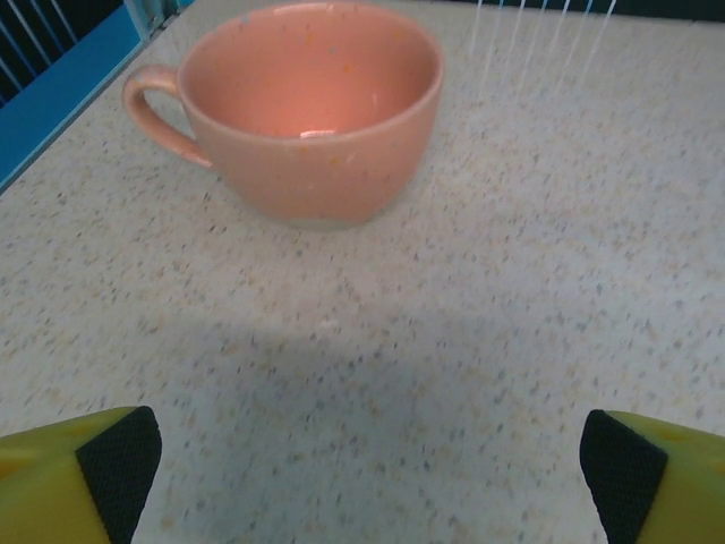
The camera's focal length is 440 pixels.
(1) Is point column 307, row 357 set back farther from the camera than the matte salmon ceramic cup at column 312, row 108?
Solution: No
